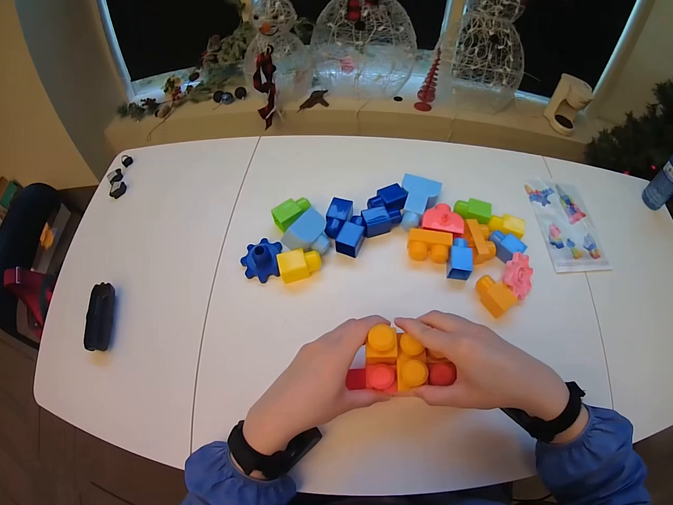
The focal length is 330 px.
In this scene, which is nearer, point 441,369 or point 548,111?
point 441,369

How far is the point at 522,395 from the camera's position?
22.8 cm

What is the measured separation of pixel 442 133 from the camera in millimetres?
1249

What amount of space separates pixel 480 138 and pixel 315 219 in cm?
108.4

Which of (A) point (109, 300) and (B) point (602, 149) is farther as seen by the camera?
(B) point (602, 149)

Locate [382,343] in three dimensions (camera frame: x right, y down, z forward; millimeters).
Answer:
(42, 86, 296)

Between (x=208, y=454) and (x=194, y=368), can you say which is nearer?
(x=208, y=454)

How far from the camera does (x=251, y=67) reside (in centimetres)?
108.7

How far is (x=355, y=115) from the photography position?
4.071 ft

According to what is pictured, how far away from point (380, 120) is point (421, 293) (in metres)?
1.00

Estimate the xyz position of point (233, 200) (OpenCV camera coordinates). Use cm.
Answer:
(-18.0, -8.9, 54.1)

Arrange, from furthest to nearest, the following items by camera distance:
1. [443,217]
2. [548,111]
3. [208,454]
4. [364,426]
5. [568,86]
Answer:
[548,111] > [568,86] > [443,217] > [364,426] > [208,454]

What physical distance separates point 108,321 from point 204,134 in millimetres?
986

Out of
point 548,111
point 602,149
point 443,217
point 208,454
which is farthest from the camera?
point 548,111

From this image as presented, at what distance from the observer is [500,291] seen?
1.285ft

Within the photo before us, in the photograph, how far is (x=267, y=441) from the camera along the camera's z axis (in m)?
0.26

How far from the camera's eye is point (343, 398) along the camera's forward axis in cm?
28.4

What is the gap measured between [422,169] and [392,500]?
0.53 m

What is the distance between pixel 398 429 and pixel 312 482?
0.12 meters

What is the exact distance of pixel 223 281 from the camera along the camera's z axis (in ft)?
1.50

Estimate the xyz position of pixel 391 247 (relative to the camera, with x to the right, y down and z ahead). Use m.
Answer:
(0.080, -0.007, 0.477)

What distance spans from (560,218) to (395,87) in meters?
0.98

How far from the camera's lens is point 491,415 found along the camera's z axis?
34.5 cm
